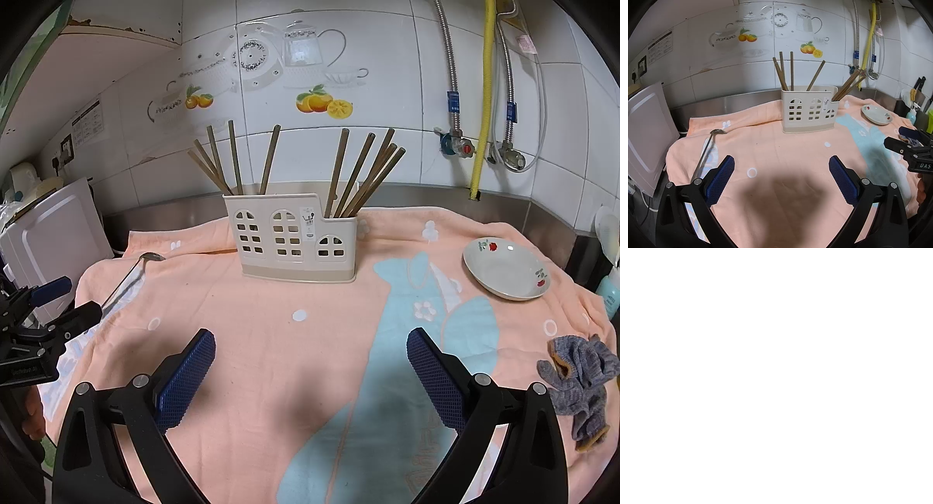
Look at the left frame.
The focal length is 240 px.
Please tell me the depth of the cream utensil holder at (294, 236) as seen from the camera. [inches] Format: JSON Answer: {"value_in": 13.1}
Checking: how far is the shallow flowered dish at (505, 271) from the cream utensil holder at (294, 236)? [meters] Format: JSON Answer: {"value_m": 0.382}
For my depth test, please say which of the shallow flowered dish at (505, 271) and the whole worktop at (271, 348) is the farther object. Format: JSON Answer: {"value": "shallow flowered dish"}
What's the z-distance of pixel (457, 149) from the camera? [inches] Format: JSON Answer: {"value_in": 12.0}
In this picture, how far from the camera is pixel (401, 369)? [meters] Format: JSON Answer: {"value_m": 0.229}
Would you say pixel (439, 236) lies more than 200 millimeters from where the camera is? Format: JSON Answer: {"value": true}
